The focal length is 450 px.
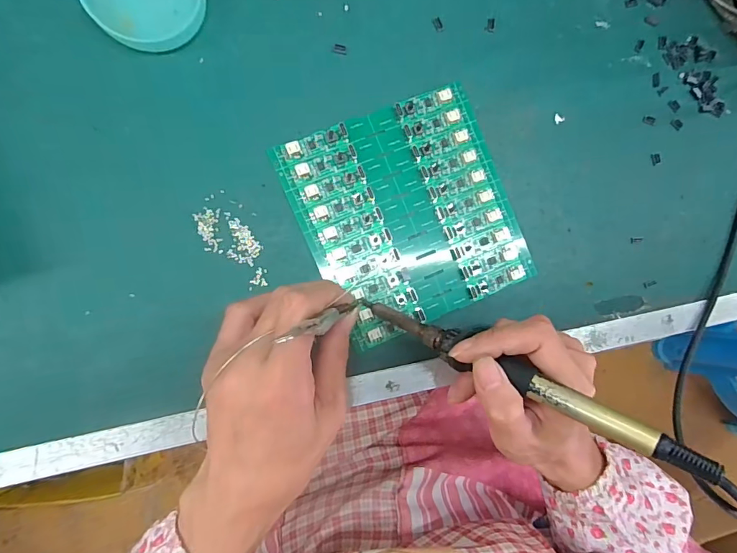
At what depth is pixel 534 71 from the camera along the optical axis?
310mm

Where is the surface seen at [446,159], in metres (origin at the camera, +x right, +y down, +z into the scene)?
(0.054, -0.077, 0.301)

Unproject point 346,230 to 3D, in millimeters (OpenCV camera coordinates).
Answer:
(-12, -28, 295)

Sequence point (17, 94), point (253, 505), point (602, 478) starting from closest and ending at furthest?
point (253, 505) < point (602, 478) < point (17, 94)

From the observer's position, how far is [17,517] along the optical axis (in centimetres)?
101.3

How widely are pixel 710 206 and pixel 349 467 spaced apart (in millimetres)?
378

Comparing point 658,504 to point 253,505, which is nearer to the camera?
point 253,505

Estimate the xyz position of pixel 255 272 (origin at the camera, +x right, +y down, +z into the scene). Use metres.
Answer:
(-0.068, -0.001, 0.293)

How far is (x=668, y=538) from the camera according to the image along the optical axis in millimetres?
266

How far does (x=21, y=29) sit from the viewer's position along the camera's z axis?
11.69 inches

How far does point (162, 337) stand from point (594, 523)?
30.2 cm

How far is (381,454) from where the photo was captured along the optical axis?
0.412 meters

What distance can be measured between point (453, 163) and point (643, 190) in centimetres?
14.4

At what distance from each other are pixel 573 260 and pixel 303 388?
20.7cm

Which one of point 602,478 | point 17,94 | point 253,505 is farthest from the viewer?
point 17,94

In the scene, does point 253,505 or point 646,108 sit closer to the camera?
point 253,505

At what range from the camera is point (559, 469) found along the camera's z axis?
263 millimetres

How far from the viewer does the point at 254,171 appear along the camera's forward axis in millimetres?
298

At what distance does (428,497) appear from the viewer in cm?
37.0

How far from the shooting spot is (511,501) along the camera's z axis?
1.358 feet

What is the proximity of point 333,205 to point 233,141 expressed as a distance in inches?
2.81

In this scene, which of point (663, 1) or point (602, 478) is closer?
point (602, 478)

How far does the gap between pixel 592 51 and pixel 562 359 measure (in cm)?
23.2
